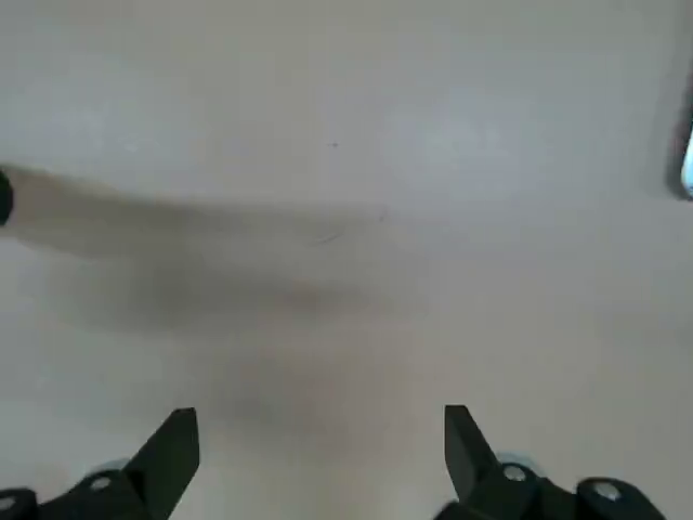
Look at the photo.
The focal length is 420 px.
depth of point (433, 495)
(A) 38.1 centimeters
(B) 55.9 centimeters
(B) 55.9 centimeters
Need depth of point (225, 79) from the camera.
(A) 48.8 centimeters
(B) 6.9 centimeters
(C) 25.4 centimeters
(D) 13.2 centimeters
(A) 48.8 centimeters
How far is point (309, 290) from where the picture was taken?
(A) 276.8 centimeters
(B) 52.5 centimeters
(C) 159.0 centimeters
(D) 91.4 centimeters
(B) 52.5 centimeters
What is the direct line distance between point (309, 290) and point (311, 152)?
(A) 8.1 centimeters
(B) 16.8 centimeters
(B) 16.8 centimeters
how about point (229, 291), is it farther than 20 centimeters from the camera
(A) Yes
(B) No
(A) Yes
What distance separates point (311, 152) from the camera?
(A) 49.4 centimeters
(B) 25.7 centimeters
(A) 49.4 centimeters
